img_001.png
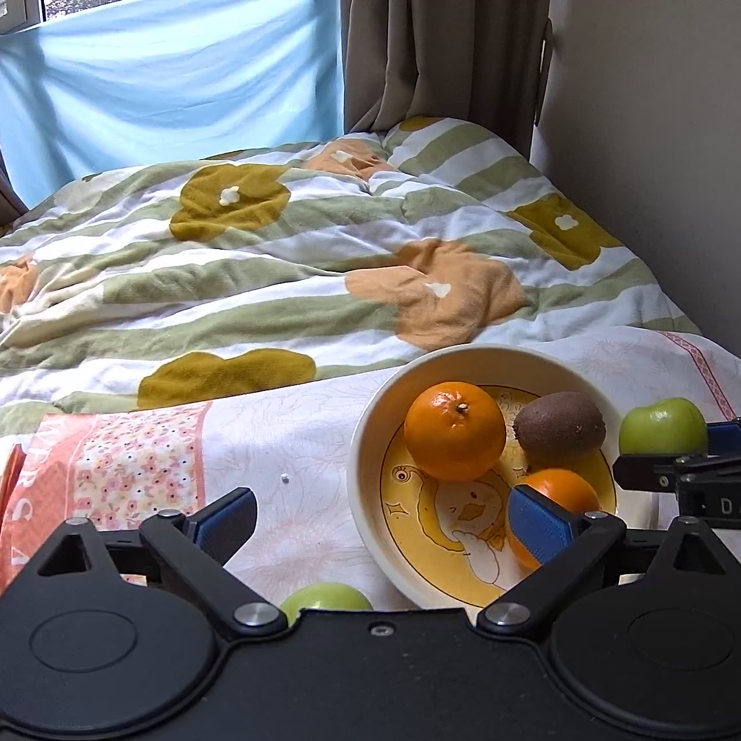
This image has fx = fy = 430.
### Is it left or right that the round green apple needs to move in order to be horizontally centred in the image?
left

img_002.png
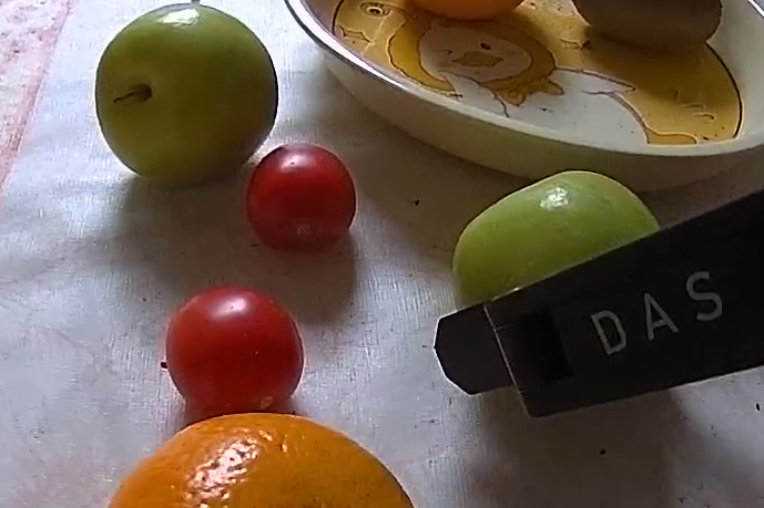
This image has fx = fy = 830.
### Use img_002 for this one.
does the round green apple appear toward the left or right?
left

